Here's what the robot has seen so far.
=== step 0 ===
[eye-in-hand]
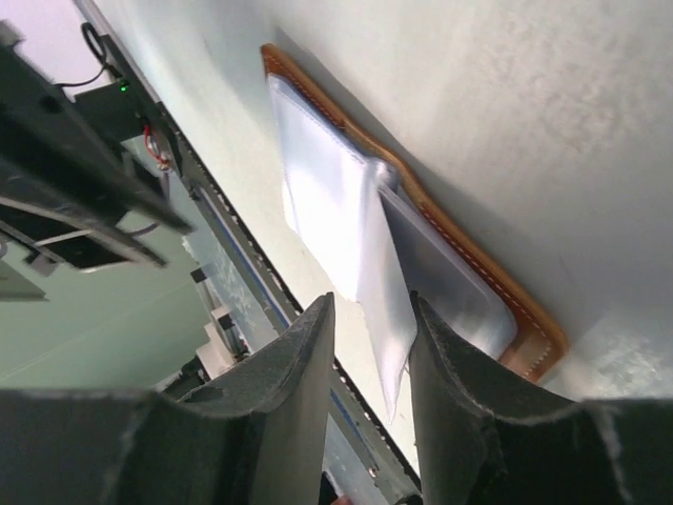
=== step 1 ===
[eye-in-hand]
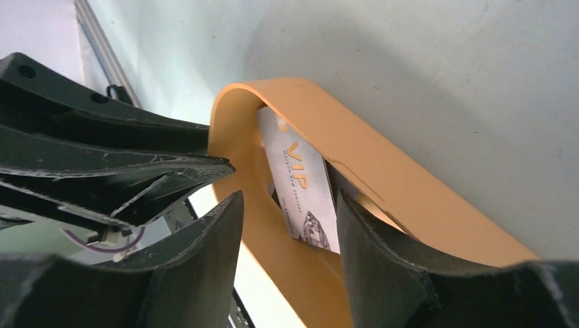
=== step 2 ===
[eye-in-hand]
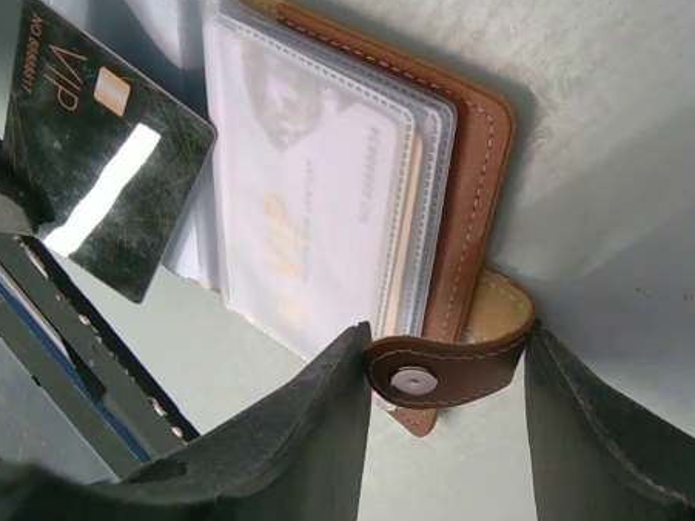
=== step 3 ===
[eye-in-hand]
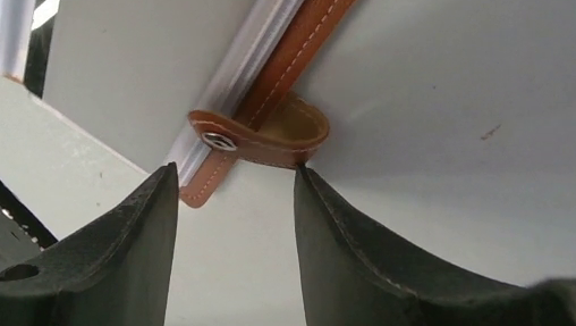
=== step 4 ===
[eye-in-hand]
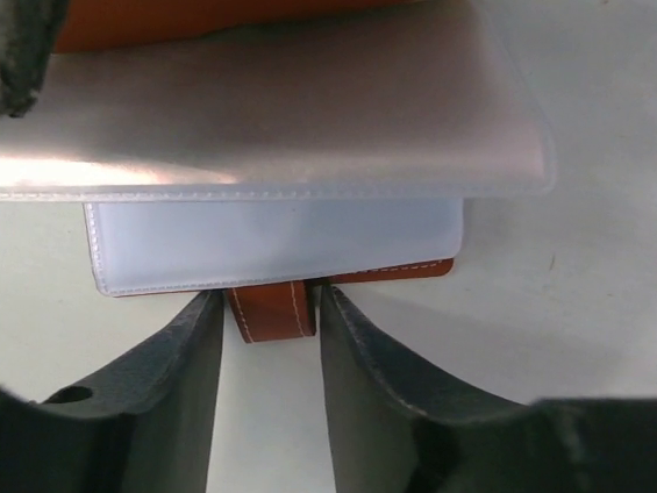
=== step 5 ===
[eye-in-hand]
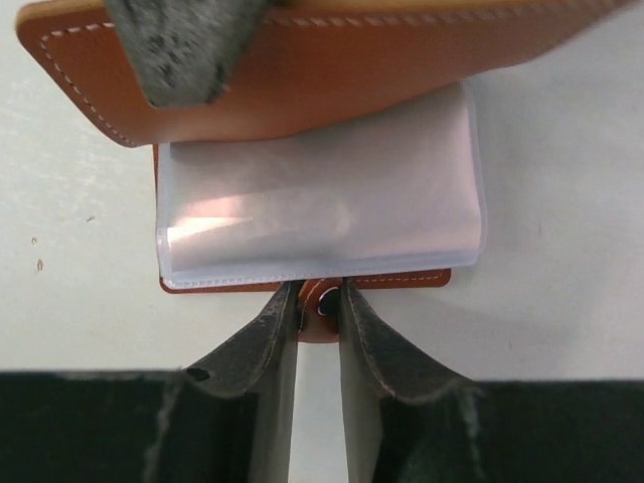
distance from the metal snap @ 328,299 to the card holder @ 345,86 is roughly seven centimetres
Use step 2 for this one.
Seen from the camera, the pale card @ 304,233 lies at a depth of sixteen centimetres.
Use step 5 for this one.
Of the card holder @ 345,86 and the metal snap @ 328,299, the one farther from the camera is the metal snap.
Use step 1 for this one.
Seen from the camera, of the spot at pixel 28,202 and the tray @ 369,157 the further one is the spot at pixel 28,202.
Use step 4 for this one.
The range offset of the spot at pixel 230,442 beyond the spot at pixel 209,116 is eight centimetres.
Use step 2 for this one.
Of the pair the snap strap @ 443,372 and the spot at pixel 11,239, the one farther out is the spot at pixel 11,239.
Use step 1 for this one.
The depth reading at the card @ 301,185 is sixteen centimetres.
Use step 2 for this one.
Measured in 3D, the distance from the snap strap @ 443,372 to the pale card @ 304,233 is five centimetres.
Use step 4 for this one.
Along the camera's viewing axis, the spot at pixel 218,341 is twelve centimetres out.
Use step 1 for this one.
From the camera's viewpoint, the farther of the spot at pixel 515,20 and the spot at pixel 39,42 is the spot at pixel 39,42.
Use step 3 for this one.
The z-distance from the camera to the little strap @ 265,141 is thirteen centimetres.
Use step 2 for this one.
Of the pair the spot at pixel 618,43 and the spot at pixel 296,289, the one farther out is the spot at pixel 296,289.
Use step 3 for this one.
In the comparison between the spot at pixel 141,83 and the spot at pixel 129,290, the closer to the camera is the spot at pixel 129,290.
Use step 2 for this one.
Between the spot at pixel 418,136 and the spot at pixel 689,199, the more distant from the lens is the spot at pixel 418,136.
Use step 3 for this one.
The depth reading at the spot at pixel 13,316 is four centimetres.
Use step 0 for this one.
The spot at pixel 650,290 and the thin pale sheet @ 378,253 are nine centimetres apart.
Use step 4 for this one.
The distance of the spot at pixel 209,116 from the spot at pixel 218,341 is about six centimetres.
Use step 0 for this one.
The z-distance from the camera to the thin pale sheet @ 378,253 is sixteen centimetres.
